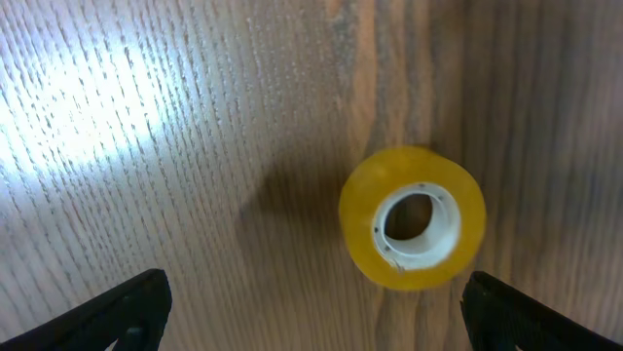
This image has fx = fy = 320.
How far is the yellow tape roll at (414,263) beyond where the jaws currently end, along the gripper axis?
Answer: Roughly 26 mm.
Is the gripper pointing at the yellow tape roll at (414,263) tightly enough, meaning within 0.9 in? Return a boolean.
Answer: false
